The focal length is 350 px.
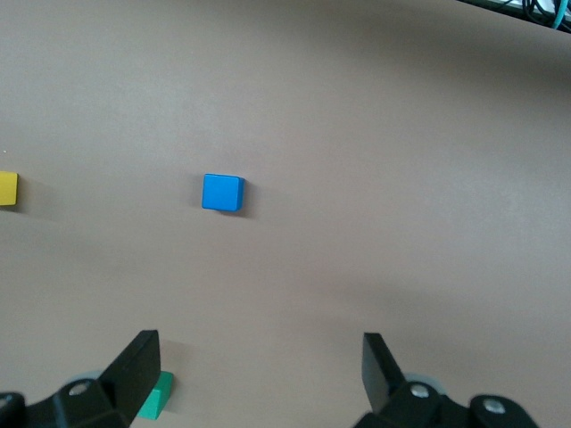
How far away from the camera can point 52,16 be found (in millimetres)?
511

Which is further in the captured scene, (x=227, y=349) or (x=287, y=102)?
(x=227, y=349)

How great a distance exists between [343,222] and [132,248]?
12.99 inches

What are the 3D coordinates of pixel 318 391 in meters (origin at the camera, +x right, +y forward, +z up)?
(0.050, 0.553, -0.284)

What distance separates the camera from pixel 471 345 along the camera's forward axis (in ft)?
1.780

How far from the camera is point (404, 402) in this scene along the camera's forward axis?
100 mm

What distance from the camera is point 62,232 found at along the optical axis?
0.537 meters

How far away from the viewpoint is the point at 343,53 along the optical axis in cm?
50.8

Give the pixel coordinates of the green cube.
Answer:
(154, 397)

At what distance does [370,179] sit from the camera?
0.523 m

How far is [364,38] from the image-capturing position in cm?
50.6

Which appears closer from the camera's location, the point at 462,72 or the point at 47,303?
the point at 462,72

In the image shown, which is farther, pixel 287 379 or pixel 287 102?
pixel 287 379

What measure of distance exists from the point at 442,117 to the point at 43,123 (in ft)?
1.987

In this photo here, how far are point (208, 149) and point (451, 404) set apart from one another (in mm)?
478

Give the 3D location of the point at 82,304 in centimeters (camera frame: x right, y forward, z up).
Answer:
(-32.8, 54.7, -14.2)

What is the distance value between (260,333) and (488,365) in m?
0.366

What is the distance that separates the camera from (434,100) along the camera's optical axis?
51.2 centimetres
